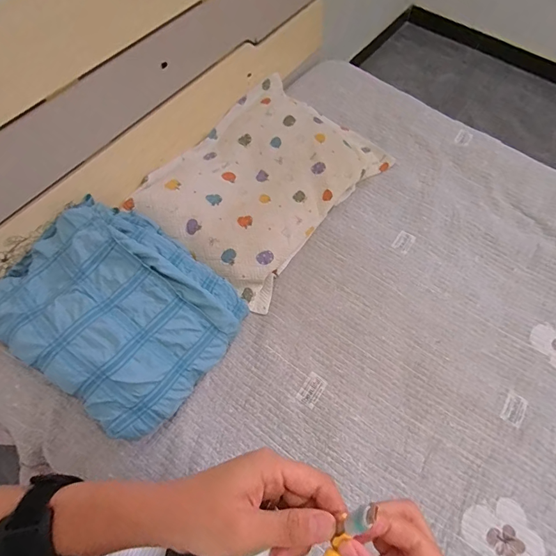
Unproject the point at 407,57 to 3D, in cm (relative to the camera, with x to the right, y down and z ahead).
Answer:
(78.4, -133.8, 230.7)

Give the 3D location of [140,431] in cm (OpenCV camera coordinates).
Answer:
(-26.8, 29.7, 74.0)

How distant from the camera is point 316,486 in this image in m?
0.233

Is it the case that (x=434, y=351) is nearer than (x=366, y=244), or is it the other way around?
(x=434, y=351)

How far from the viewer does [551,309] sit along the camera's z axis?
1042 mm

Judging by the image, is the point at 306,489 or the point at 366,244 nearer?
the point at 306,489

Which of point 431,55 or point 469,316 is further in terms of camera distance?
point 431,55

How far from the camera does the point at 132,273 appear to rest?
2.671 feet

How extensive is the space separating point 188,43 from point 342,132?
55.4 centimetres

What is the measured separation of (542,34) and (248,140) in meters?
1.983

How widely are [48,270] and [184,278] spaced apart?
0.954ft

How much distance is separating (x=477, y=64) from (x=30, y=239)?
100.38 inches

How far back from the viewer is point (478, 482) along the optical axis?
0.836m

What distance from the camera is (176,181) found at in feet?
3.512

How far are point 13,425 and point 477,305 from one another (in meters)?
1.152

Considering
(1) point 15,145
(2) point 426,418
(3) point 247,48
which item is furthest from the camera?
(3) point 247,48

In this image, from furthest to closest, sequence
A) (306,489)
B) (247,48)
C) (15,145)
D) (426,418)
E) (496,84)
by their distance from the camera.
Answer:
1. (496,84)
2. (247,48)
3. (426,418)
4. (15,145)
5. (306,489)

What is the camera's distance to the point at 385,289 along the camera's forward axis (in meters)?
1.039

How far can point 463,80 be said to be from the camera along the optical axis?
7.325 feet

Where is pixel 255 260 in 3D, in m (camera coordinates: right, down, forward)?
(-0.058, -0.046, 1.007)

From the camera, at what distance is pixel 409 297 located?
3.384 ft

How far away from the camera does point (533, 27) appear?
208.3 centimetres

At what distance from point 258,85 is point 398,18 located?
1.685 metres
